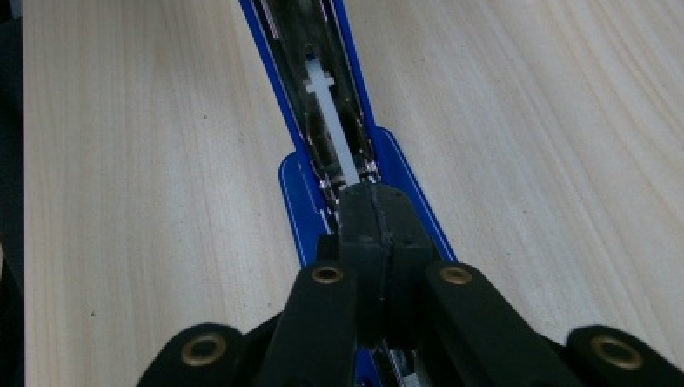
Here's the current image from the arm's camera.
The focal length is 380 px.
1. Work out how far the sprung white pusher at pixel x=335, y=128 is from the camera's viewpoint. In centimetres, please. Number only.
9.3
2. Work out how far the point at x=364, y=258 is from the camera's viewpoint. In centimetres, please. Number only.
7.5
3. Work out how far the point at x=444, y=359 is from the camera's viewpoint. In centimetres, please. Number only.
6.5
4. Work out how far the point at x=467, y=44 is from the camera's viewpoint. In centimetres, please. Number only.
17.1
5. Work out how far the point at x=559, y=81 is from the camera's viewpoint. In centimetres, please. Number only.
16.2
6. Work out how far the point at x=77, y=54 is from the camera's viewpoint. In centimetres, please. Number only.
18.3
